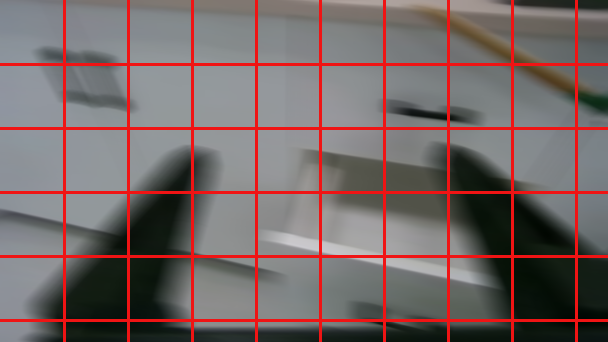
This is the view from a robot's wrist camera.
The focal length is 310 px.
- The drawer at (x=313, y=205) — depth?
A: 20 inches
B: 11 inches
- A
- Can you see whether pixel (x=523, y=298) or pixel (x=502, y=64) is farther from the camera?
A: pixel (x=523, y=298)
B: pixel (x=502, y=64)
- B
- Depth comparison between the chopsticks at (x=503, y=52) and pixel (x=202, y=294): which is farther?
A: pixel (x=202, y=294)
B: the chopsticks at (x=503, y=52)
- A
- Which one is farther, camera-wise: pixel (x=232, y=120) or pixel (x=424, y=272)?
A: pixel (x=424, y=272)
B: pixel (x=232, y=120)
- B
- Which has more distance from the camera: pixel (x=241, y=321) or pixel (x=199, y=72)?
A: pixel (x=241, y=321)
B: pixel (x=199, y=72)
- A
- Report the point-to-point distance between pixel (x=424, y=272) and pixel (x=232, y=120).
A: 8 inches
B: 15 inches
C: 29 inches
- B
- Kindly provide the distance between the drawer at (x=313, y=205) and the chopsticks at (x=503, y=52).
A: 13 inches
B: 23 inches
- A
